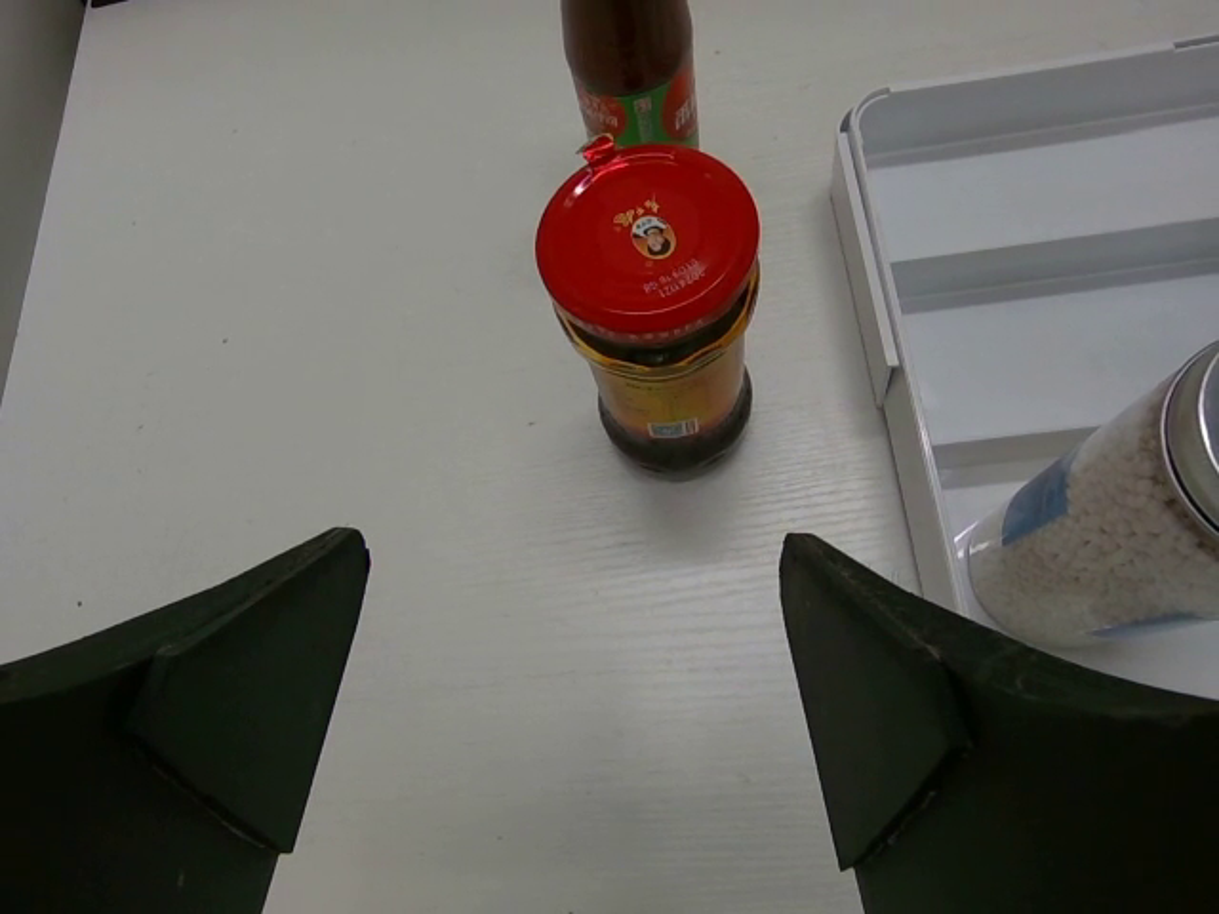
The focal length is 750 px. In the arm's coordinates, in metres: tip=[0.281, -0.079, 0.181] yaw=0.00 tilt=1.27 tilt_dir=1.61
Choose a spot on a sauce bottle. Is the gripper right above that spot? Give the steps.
Sauce bottle: at (629, 48)
Spot straight below the gripper: (640, 658)
Offset right in the image ≈ 0.010 m
Offset up in the image ≈ 0.214 m
Image right, in the arm's axes = (cos(yaw), sin(yaw)) = (cos(0.00), sin(0.00)) = (1.000, 0.000)
Image up, in the arm's axes = (-sin(yaw), cos(yaw)) = (0.000, 1.000)
Move = offset right × image right + offset up × image up = 0.010 × (1.000, 0.000) + 0.214 × (0.000, 1.000) = (0.010, 0.214) m
Goal = tip + move = (0.281, -0.079) + (0.010, 0.214) = (0.291, 0.135) m
Length of the move = √(0.010² + 0.214²) = 0.214 m
Lined up (within 0.02 m)? 0.214 ≥ 0.02, so no
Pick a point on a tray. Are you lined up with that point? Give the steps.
Tray: at (1025, 214)
Spot straight below the gripper: (640, 658)
Offset right in the image ≈ 0.181 m
Offset up in the image ≈ 0.190 m
Image right, in the arm's axes = (cos(yaw), sin(yaw)) = (cos(0.00), sin(0.00)) = (1.000, 0.000)
Image up, in the arm's axes = (-sin(yaw), cos(yaw)) = (0.000, 1.000)
Move = offset right × image right + offset up × image up = 0.181 × (1.000, 0.000) + 0.190 × (0.000, 1.000) = (0.181, 0.190) m
Goal = tip + move = (0.281, -0.079) + (0.181, 0.190) = (0.462, 0.111) m
Length of the move = √(0.181² + 0.190²) = 0.262 m
Lined up (within 0.02 m)? 0.262 ≥ 0.02, so no
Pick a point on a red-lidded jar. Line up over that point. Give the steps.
Red-lidded jar: at (650, 233)
Spot straight below the gripper: (640, 658)
Offset right in the image ≈ 0.017 m
Offset up in the image ≈ 0.101 m
Image right, in the arm's axes = (cos(yaw), sin(yaw)) = (cos(0.00), sin(0.00)) = (1.000, 0.000)
Image up, in the arm's axes = (-sin(yaw), cos(yaw)) = (0.000, 1.000)
Move = offset right × image right + offset up × image up = 0.017 × (1.000, 0.000) + 0.101 × (0.000, 1.000) = (0.017, 0.101) m
Goal = tip + move = (0.281, -0.079) + (0.017, 0.101) = (0.298, 0.022) m
Length of the move = √(0.017² + 0.101²) = 0.102 m
Lined up already (within 0.02 m)? 0.102 ≥ 0.02, so no
